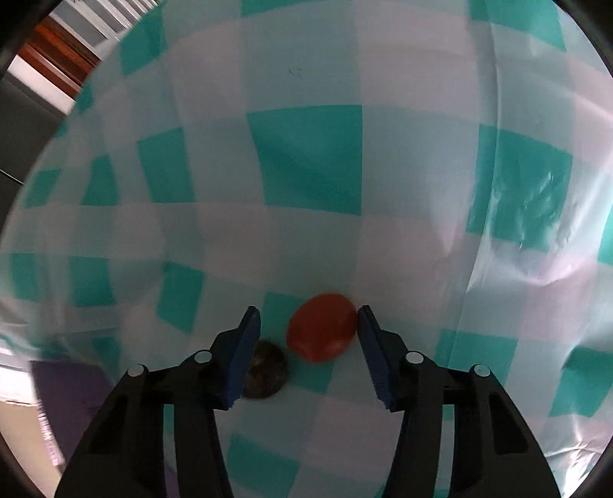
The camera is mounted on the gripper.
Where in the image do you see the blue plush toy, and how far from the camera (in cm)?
no blue plush toy visible
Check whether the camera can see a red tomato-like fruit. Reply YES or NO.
YES
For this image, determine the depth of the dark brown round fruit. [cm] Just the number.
12
